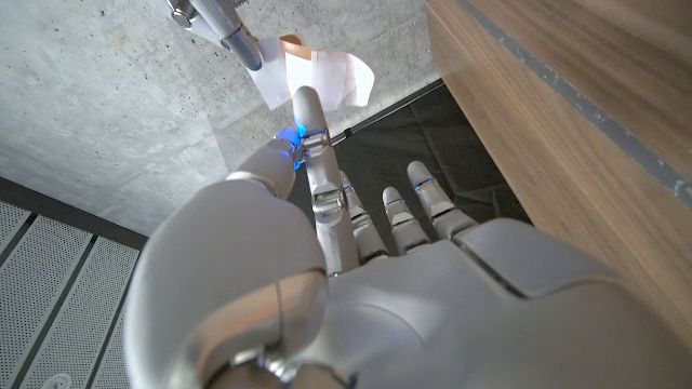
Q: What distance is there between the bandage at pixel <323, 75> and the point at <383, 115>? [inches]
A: 26.0 inches.
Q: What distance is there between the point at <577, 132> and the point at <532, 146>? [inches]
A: 3.8 inches.
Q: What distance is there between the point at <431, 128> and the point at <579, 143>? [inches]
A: 18.1 inches.
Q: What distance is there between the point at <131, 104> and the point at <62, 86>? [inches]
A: 6.1 inches.
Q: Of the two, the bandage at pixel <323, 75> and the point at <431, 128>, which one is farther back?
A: The point at <431, 128>.
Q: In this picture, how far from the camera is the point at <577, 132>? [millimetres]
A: 256 millimetres.
